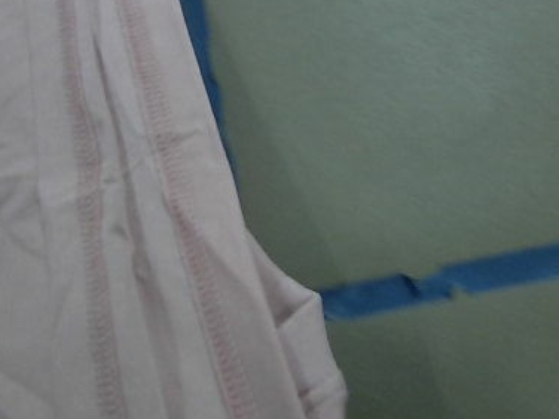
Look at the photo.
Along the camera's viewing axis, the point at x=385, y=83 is 22cm out.
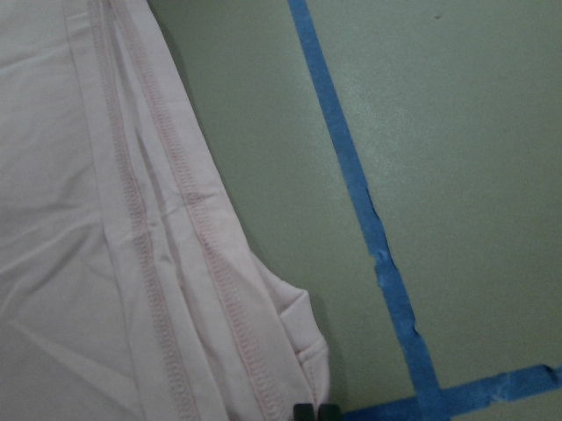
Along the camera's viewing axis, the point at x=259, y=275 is 18cm out.
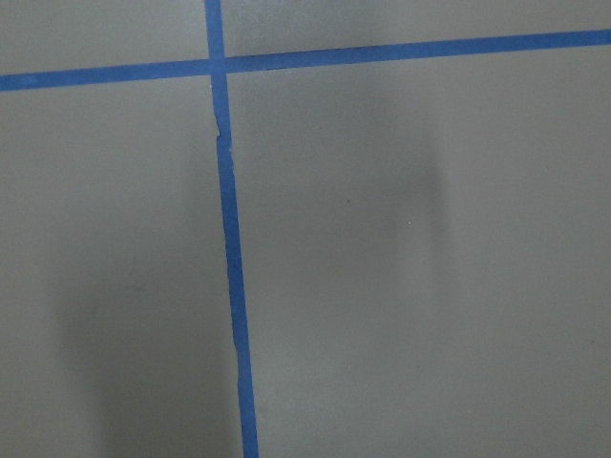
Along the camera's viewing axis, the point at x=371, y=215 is 29cm out.
